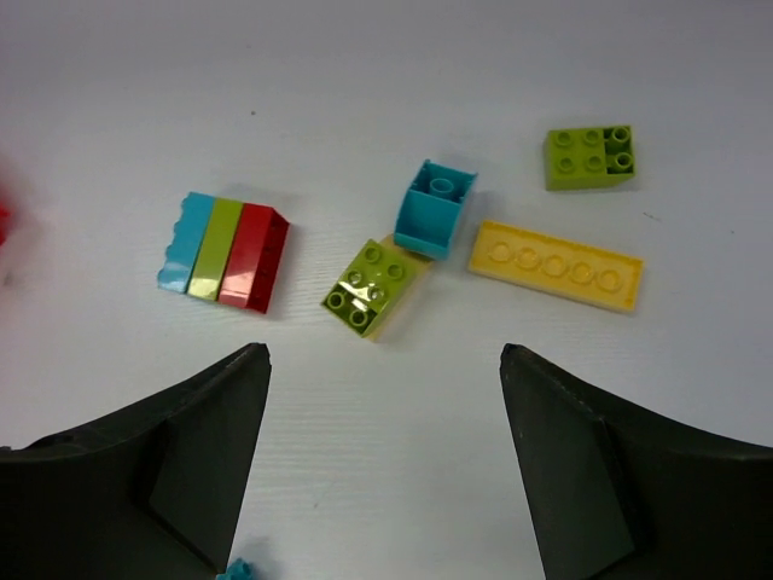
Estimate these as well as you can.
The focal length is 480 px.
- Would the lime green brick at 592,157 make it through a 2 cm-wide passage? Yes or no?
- No.
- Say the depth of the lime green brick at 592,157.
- 272 mm.
